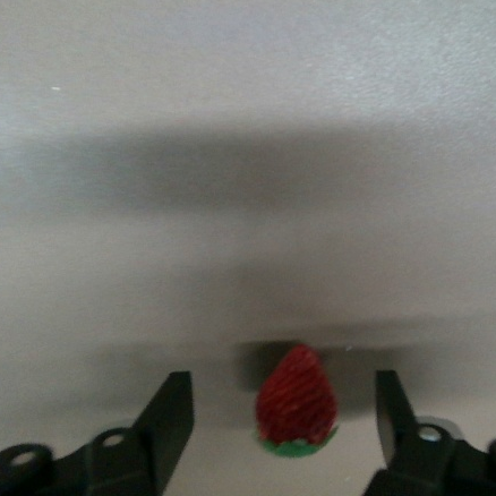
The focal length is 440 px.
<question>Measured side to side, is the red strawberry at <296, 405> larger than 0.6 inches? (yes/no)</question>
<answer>yes</answer>
